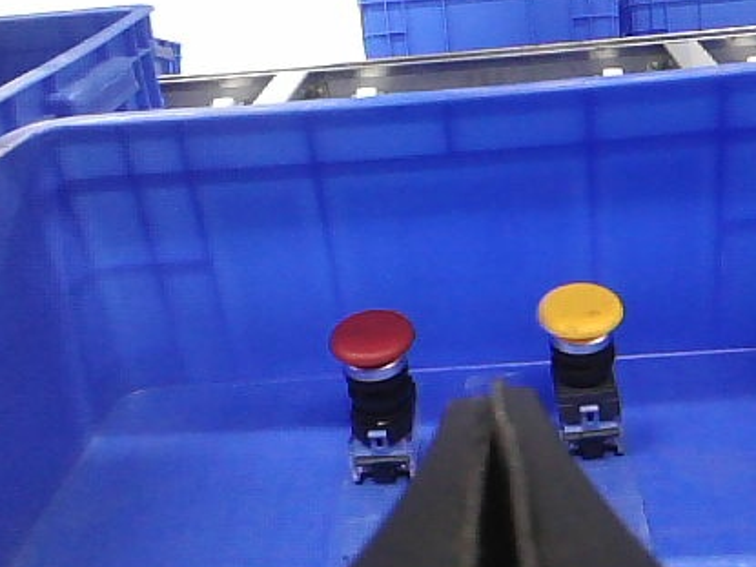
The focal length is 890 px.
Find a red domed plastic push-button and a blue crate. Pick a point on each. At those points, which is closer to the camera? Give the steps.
Red domed plastic push-button: at (374, 338), depth ≈ 40.6 cm
Blue crate: at (560, 4), depth ≈ 150.3 cm
Compare the depths: 40.6 < 150.3
Closer to the camera: red domed plastic push-button
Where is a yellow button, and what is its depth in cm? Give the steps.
Pixel: (580, 310)
Edges: (538, 312), (623, 312)
Apparent size = 623 - 538 = 85 px
Actual size ≈ 3.8 cm
Depth = focal length × actual size / apparent size = 890 × 3.8 / 85 = 39.8 cm
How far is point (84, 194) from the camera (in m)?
0.46
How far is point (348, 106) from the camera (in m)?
0.44
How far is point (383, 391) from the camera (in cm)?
40.8
